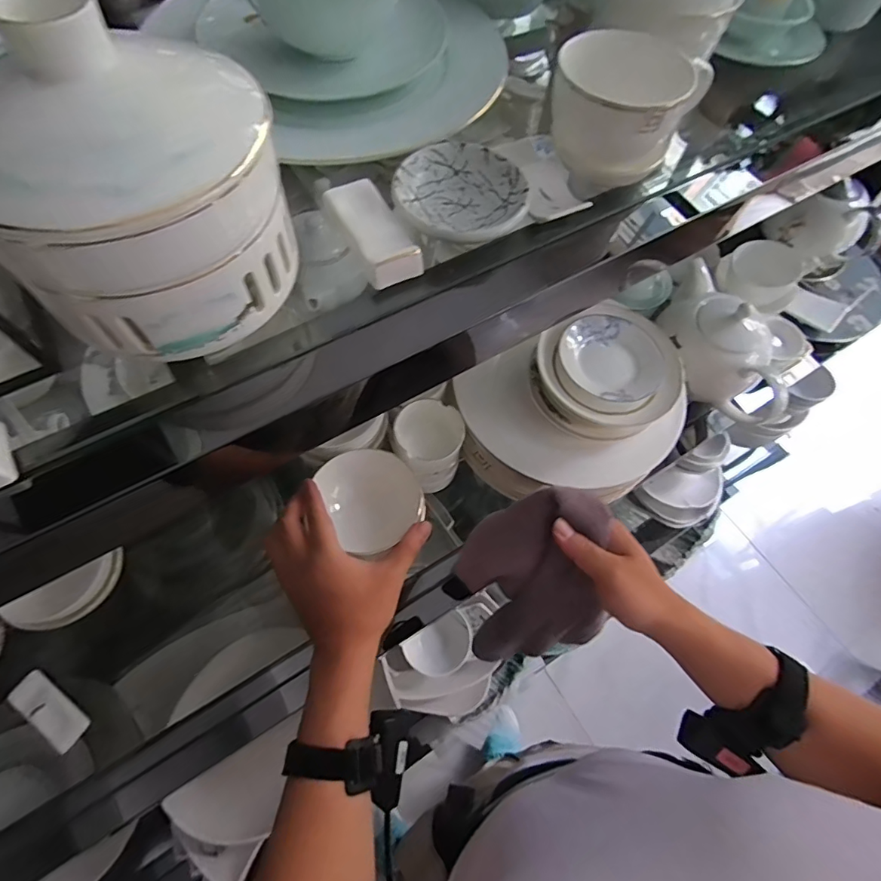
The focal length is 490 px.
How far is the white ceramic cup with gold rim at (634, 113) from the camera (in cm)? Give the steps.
Edges: (590, 30), (590, 198)
True size ≈ 10.9 cm
Apparent size = 198 - 30 = 168 px
Depth = focal length * true size / apparent size = 490 * 10.9 / 168 = 31.8 cm
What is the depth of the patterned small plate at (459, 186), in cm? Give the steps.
Edges: (391, 192), (529, 192)
True size ≈ 8.8 cm
Apparent size = 529 - 391 = 138 px
Depth = focal length * true size / apparent size = 490 * 8.8 / 138 = 31.2 cm
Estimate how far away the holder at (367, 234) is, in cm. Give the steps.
Edges: (344, 184), (404, 281)
True size ≈ 7.0 cm
Apparent size = sqrt((404 - 344)^2 + (281 - 184)^2) = 114 px
Depth = focal length * true size / apparent size = 490 * 7.0 / 114 = 30.1 cm
